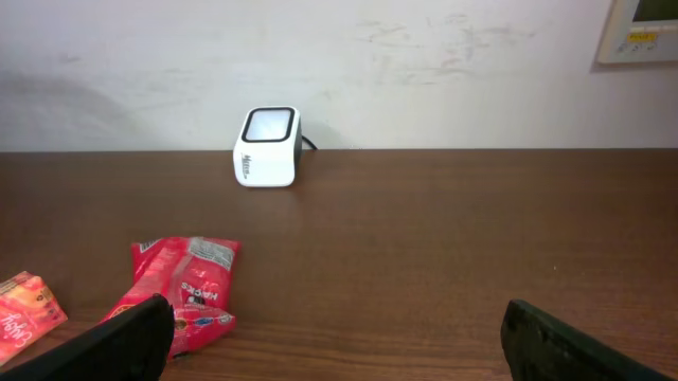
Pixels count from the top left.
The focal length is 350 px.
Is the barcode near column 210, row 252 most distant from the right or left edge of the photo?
right
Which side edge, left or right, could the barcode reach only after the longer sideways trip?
right
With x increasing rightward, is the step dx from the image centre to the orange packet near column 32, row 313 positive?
no
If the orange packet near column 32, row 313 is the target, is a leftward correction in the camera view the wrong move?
no
